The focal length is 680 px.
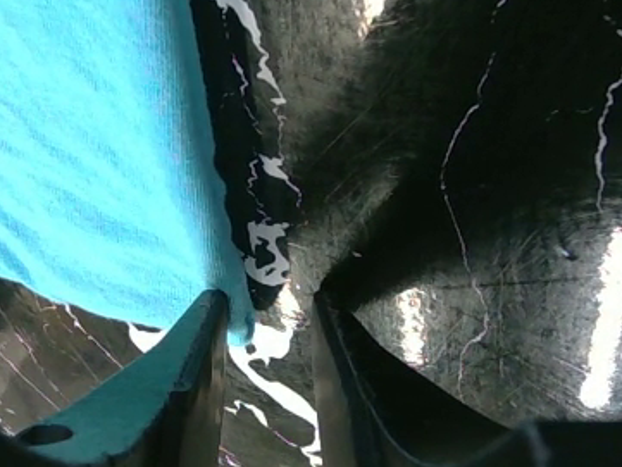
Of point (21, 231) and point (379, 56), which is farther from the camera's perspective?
point (21, 231)

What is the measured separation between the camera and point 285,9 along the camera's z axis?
102mm

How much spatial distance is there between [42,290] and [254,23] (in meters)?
0.10

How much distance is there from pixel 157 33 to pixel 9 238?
82 millimetres

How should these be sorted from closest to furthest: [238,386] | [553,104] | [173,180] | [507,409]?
1. [553,104]
2. [173,180]
3. [507,409]
4. [238,386]

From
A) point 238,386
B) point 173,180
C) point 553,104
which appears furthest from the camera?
point 238,386

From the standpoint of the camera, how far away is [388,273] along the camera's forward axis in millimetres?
135

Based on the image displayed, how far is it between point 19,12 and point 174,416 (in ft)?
0.23

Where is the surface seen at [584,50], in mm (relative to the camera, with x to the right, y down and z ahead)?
(35, -23, 87)

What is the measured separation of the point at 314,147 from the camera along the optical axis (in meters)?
0.12

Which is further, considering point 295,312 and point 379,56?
point 295,312

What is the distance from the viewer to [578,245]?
0.11 m

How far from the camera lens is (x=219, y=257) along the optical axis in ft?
0.46

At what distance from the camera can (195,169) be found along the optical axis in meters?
0.12

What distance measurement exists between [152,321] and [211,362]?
54mm

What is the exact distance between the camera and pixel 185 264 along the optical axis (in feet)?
0.46

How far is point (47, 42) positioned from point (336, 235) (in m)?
0.06

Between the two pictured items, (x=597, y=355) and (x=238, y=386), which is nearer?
(x=597, y=355)

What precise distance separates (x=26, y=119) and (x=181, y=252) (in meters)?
0.04

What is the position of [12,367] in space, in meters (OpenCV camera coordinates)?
(-0.128, 0.058, 0.284)

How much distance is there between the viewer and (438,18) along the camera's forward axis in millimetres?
93

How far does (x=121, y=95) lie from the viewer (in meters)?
0.11

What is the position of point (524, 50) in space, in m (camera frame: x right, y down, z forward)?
(0.028, -0.024, 0.091)
